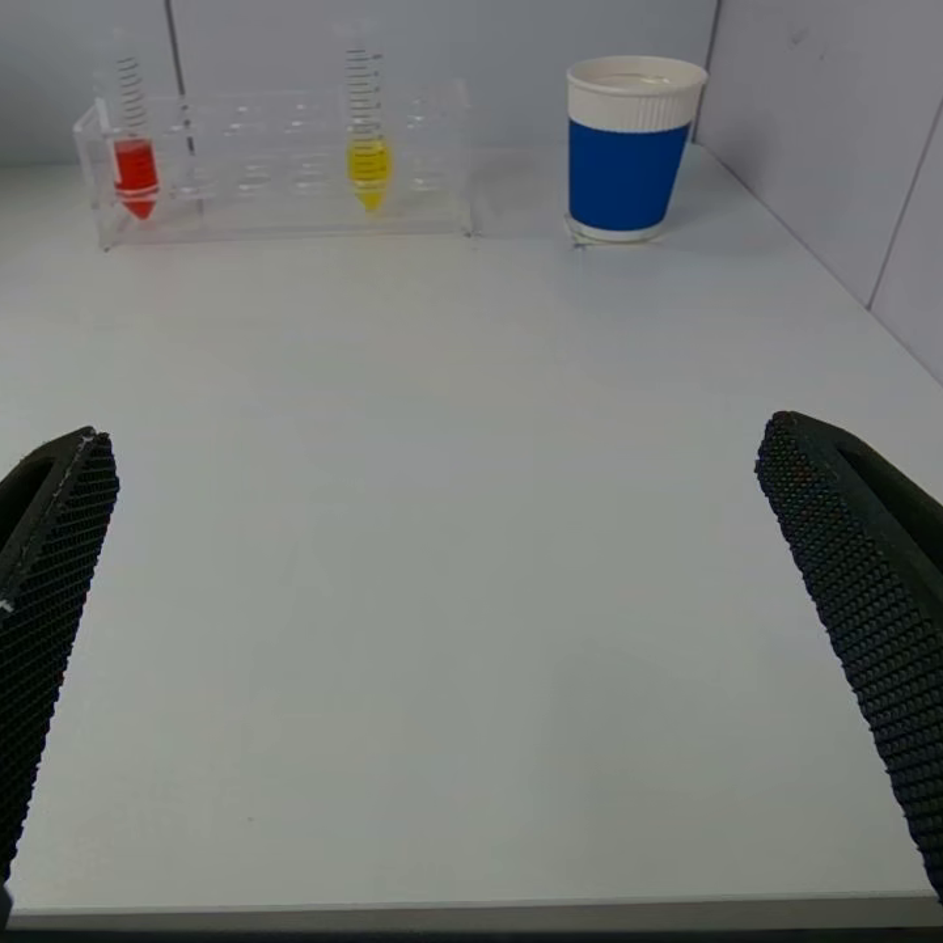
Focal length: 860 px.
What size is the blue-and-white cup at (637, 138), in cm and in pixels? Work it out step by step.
Actual span ≈ 11.1 cm
Edge pixels: (637, 56), (637, 240)
Span in the image = 240 − 56 = 184 px
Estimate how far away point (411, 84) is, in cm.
64.9
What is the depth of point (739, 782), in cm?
23.4
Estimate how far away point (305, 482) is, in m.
0.35
